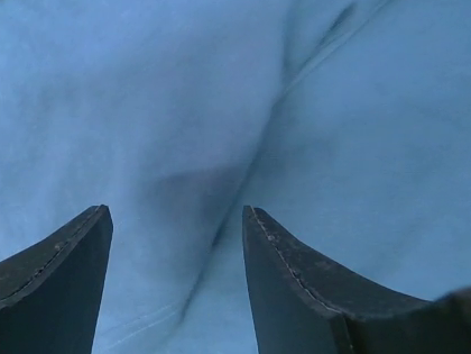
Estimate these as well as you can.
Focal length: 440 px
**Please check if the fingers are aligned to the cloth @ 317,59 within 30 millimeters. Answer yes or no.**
no

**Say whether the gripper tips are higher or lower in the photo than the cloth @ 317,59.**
lower

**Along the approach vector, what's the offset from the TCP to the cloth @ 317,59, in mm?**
49 millimeters

